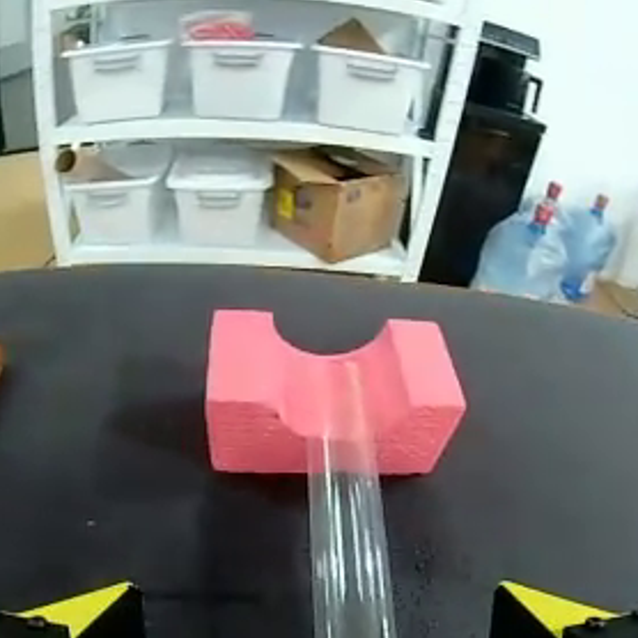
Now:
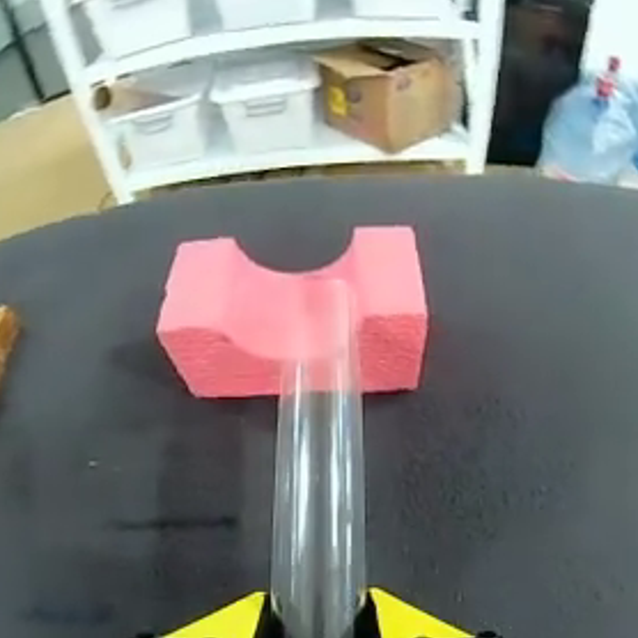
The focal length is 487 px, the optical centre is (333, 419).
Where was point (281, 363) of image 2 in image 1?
[309, 441]
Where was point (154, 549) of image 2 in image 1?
[167, 621]
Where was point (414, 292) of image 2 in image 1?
[452, 386]
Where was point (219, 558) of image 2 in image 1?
[240, 634]
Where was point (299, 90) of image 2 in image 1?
[252, 188]
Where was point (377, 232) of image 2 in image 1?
[407, 325]
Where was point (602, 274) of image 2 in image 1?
[571, 386]
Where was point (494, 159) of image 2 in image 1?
[426, 278]
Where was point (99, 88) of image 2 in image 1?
[65, 151]
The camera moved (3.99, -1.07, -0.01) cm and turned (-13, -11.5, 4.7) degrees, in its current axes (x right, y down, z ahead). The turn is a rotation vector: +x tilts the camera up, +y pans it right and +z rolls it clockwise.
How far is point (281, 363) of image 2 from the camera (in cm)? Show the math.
Match in image 1: (309, 441)
Lens distortion: small
Corrected for the turn = (309, 441) rotated by (13, 11.5, -4.7) degrees = (405, 327)
Shift in x = 405 − 281 = 124 px
Pixels from centre = 405 − 333 = 72 px
Depth = (focal length × move right − pixels from centre × move ahead) / shift = (487 × 3.99 − 72 × (-0.01)) / 124 = (1943.13 − (-0.72)) / 124 = 1943.85 / 124 = 15.7 cm
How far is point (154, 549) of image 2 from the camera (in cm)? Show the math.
Match in image 1: (167, 621)
Lens distortion: too large to triangulate
Depth ≈ 14.5 cm
